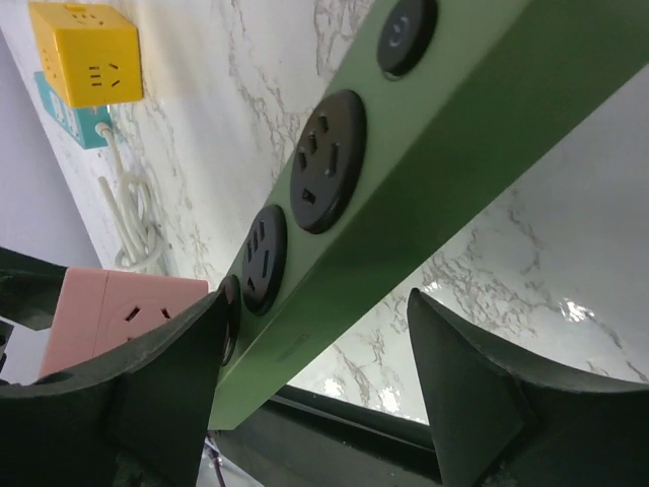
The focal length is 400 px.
> Would the test x < width / 2 evaluate to true for the green socket strip located at 456,152?
no
> A scanner reads this picture one horizontal line at a time, beginning with the top line. Which of the green socket strip located at 456,152 or the round black switch located at 405,36 does it reach first?
the round black switch
